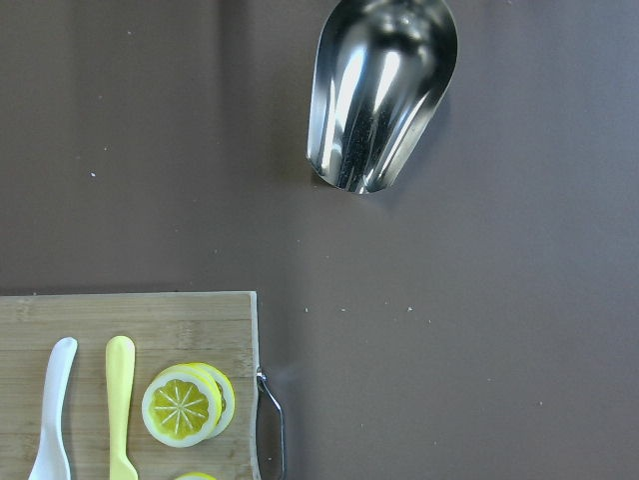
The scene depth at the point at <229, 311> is 35.5 cm.
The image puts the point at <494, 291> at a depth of 35.4 cm.
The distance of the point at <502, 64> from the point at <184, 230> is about 28.0 cm.
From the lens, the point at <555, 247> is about 35.0 cm away.
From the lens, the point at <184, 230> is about 37.3 cm away.
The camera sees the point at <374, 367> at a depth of 36.1 cm.
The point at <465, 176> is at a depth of 35.5 cm.
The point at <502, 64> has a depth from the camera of 35.2 cm.
